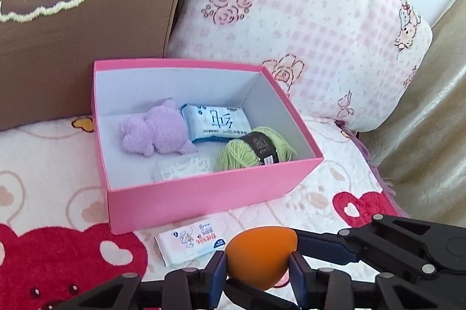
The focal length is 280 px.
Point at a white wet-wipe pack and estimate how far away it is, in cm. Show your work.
Pixel: (187, 243)
Endpoints: (185, 225), (196, 257)
Span in pixels = sqrt((196 - 185)^2 + (257 - 225)^2) = 34 px
Physical span: about 4.2 cm
Distance = focal length * physical span / span in pixels = 280 * 4.2 / 34 = 34.6 cm
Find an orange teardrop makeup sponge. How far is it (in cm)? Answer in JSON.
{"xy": [258, 252], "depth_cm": 15.1}
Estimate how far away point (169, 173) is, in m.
0.357
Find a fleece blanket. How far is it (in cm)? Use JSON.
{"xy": [38, 243], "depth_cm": 24.4}
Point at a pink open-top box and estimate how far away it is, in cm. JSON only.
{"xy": [128, 87], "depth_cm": 34.9}
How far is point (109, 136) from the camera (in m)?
0.362
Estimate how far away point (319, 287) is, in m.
0.105
